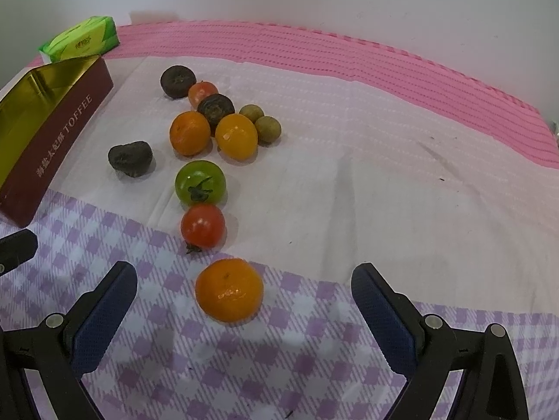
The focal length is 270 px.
A person stands in front of the camera, facing it. Which of their hands, right or left, is farther from the green tissue pack? Answer in JSON. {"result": "left"}
With x growing to the right, is centre_x minus the green tissue pack's x greater than zero? Answer in JSON. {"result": "yes"}
